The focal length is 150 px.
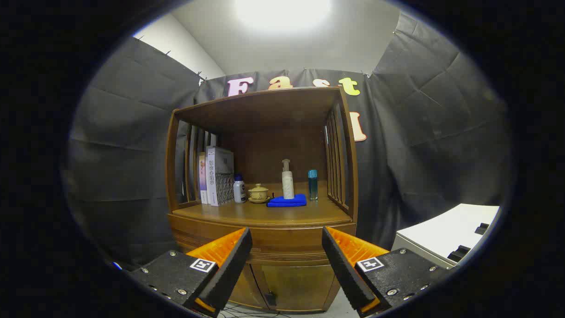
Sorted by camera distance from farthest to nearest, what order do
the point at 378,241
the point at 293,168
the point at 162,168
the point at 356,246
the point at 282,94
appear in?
the point at 378,241
the point at 162,168
the point at 293,168
the point at 282,94
the point at 356,246

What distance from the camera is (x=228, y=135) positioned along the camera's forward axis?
0.759 m

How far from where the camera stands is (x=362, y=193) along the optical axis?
110.1cm

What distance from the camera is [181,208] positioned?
16.73 inches

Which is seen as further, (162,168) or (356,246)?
(162,168)

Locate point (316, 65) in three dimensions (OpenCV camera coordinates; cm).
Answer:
(56.8, -183.4, 207.4)

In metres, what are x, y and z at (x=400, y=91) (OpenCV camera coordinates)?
(0.982, -0.669, 0.854)

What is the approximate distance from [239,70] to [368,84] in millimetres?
2615

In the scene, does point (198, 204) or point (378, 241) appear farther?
point (378, 241)

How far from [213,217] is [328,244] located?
372mm

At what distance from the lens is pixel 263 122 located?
2.046 ft

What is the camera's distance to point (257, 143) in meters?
0.736

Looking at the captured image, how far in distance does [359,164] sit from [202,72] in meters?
2.169

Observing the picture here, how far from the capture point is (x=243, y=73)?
1.510 meters

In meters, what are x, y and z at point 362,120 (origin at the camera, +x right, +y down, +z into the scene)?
(0.726, -0.407, 1.206)

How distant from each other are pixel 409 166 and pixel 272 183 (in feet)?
3.150

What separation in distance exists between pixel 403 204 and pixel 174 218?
4.335ft

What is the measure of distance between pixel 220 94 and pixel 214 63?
5.651ft

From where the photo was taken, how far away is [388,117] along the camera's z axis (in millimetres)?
1023

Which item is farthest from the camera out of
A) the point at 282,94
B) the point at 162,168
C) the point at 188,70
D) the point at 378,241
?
the point at 188,70

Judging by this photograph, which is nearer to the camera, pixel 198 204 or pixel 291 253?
pixel 291 253

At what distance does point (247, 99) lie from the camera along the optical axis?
41.7cm

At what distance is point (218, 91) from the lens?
1.429 metres
